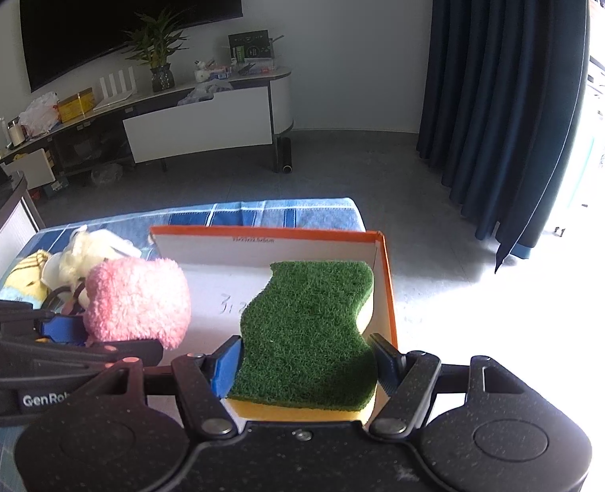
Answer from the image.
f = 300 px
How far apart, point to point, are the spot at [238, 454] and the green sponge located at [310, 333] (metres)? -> 0.077 metres or so.
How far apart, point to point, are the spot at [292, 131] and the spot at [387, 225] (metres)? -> 0.847 metres or so.
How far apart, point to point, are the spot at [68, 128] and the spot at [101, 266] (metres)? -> 1.537 metres or so.
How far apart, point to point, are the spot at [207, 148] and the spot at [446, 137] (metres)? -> 1.009 metres or so.
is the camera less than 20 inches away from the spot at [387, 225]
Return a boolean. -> False
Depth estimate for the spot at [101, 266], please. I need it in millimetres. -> Roughly 142 millimetres from the viewpoint.
